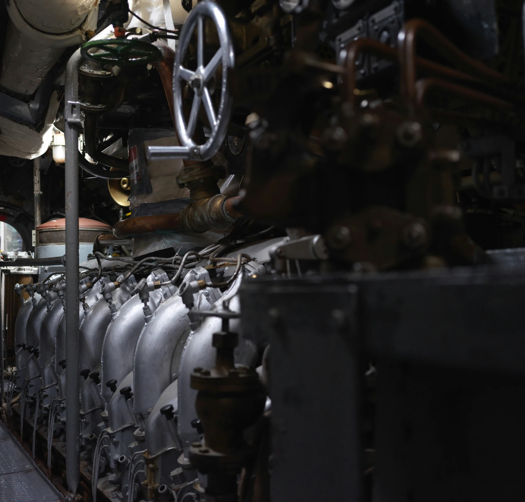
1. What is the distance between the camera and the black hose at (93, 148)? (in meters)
4.039 m
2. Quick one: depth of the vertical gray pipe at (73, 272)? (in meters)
3.210 m
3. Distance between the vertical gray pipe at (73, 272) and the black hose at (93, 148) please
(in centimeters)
101.1 cm
